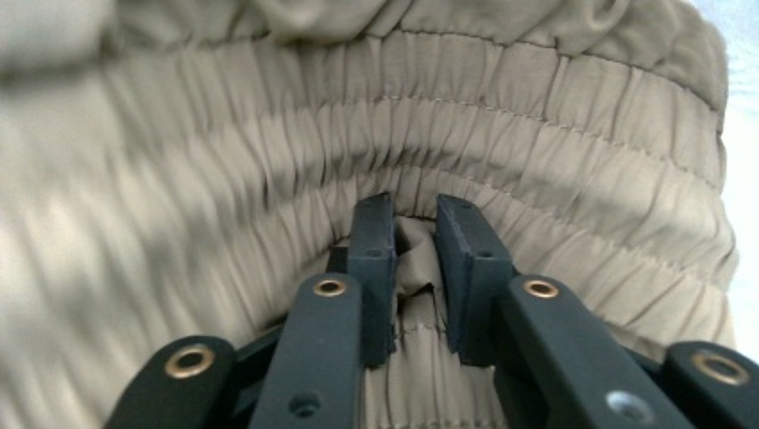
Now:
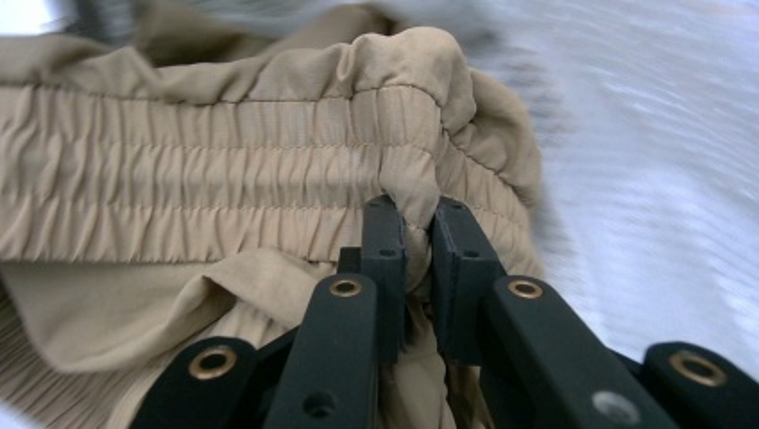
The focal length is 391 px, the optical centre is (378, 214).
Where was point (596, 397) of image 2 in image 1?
on the gripper
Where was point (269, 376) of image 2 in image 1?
on the gripper
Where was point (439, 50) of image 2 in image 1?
out of view
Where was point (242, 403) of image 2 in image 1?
on the gripper
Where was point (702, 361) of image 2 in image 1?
on the gripper
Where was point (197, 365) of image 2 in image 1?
on the gripper
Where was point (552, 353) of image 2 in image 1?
on the gripper
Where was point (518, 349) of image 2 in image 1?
on the gripper
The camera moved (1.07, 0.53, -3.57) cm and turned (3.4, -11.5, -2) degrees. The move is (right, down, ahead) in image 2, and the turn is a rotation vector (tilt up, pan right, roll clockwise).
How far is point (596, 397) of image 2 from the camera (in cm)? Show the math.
Same point in image 1: it moves with the camera, so can't triangulate
Depth by eye ≈ 4.7 cm
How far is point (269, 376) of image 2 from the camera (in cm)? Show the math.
Same point in image 1: it moves with the camera, so can't triangulate
Depth by eye ≈ 6.3 cm
